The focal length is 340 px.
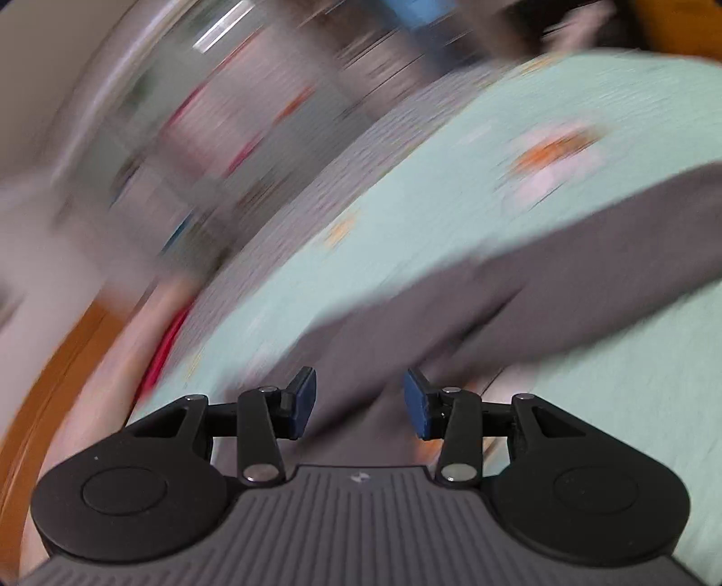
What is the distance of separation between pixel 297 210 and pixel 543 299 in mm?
1054

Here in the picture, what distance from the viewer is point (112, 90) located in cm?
161.3

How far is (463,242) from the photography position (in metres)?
0.36

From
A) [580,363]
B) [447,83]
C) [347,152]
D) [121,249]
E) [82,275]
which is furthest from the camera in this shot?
[121,249]

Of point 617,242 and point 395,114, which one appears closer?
point 617,242

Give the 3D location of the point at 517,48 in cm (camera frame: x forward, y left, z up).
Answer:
(163.5, -103.1, 166.7)

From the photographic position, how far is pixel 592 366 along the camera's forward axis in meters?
0.17

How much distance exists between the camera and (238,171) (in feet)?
7.08

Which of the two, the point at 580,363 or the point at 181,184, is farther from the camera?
the point at 181,184

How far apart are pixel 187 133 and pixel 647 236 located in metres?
2.54

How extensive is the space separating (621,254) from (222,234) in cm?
258.1

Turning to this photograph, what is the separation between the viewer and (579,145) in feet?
0.99

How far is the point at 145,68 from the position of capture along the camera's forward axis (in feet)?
5.24

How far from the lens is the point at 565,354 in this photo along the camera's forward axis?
193 mm

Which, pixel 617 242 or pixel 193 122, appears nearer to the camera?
pixel 617 242

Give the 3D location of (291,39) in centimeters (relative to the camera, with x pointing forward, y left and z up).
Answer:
(171.6, 48.6, 169.9)

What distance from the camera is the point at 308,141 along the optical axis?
2.11 m

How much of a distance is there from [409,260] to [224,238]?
2.33 metres

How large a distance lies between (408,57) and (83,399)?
8.428 feet

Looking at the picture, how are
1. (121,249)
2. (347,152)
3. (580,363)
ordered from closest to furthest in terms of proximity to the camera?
(580,363), (347,152), (121,249)

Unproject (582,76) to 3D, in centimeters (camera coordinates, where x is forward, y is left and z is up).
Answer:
(37.8, -35.8, 36.2)

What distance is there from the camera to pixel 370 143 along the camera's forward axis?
1068 mm

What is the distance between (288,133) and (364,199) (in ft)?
5.63
